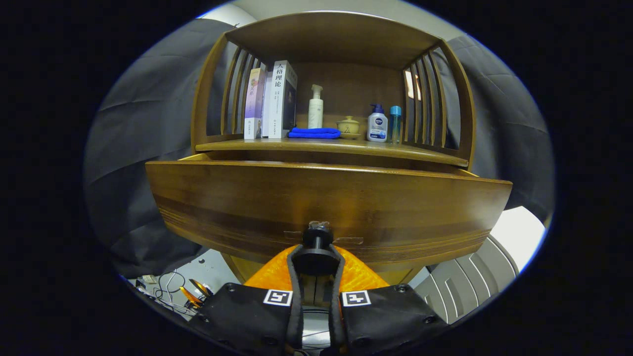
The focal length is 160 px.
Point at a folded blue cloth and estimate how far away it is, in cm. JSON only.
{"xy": [314, 132], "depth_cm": 41.2}
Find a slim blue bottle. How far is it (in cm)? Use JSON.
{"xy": [394, 123], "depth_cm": 44.3}
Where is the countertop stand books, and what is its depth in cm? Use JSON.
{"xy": [272, 101], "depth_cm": 35.6}
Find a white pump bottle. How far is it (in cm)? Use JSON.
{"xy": [315, 106], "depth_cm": 43.5}
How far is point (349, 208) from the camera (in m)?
0.147
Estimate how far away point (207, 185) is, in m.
0.149
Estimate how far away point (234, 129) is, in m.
0.387
